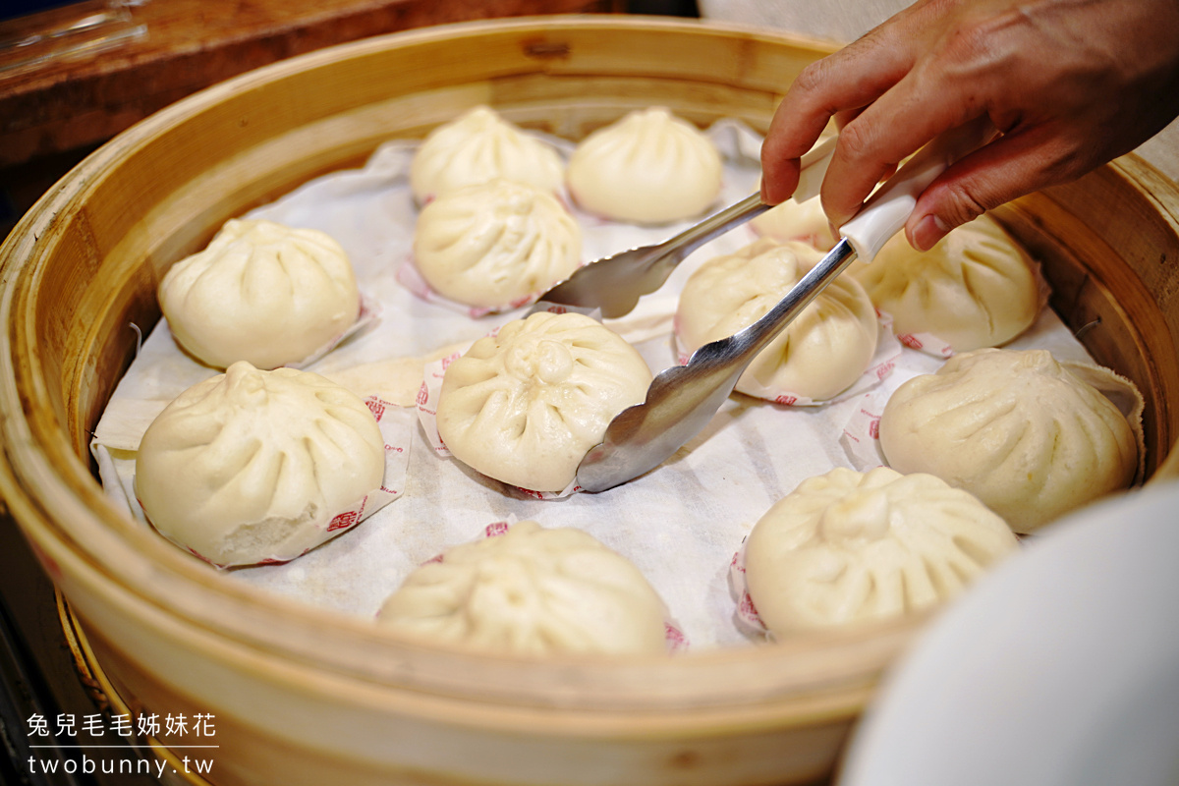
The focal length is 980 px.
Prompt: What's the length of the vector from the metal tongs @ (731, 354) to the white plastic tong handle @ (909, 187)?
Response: 88 mm

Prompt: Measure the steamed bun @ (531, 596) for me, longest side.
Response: 82 mm

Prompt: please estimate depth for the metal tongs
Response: 359 mm

